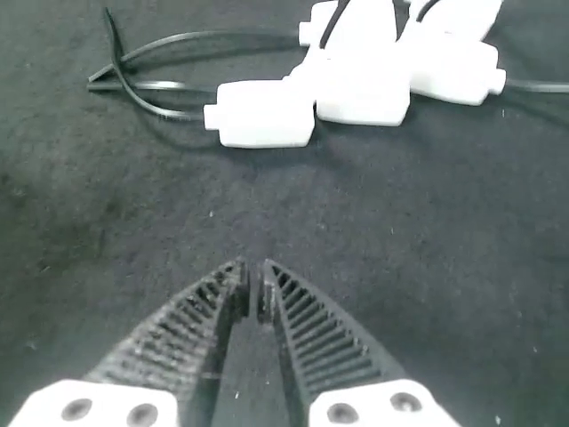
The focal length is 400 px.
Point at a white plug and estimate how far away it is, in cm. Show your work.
Pixel: (255, 113)
Edges: (204, 114), (313, 114)
Span in the image = 313 - 204 = 109 px
True span ≈ 5.6 cm
Depth = focal length * true span / span in the image = 400 * 5.6 / 109 = 20.6 cm
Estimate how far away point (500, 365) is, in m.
0.171
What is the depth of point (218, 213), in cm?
20.0
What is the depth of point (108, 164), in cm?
21.2
